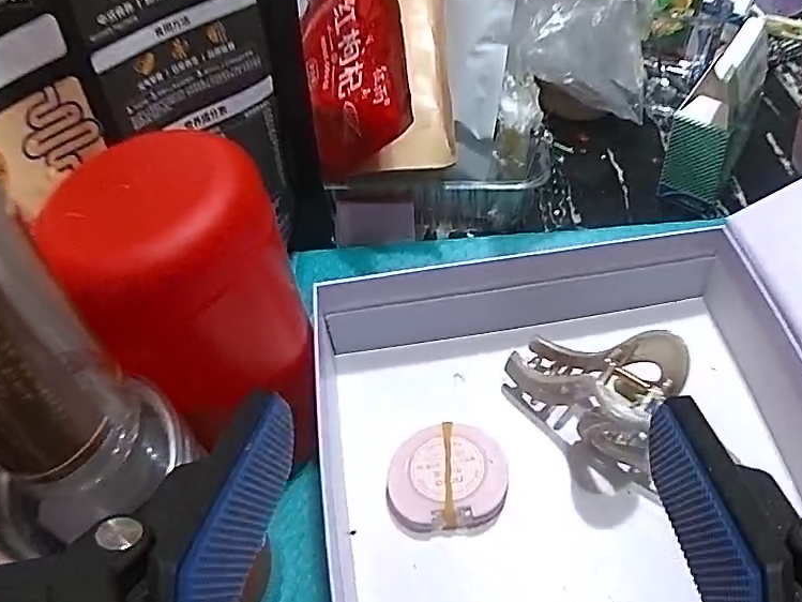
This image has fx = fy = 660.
Is the round pink compact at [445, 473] more than 2 cm wide from edge to edge? True or false?
=> True
is the round pink compact left or right of the red canister in this picture?
=> Right
If you start at the round pink compact and move toward the red canister in the picture, do you go down or up?
=> Up
